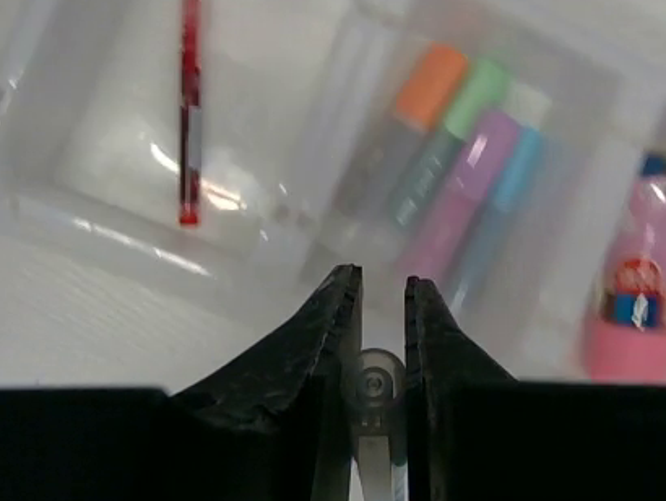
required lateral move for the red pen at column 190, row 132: Left.
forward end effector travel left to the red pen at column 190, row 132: 14.9cm.
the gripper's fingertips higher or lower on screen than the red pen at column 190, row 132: Lower.
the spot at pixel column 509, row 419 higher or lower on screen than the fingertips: Lower.
